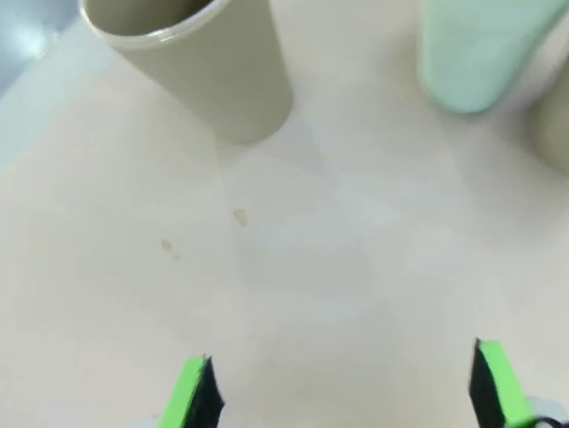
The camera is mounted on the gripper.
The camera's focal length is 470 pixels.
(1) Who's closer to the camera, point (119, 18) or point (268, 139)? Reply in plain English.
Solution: That would be point (119, 18).
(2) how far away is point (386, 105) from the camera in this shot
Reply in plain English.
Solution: 31.9 centimetres from the camera.
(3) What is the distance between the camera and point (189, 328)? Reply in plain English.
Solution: It's 31.9 centimetres away.
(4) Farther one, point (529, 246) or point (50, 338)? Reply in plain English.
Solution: My answer is point (50, 338).
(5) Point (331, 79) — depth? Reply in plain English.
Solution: The camera is 33.1 centimetres from point (331, 79).
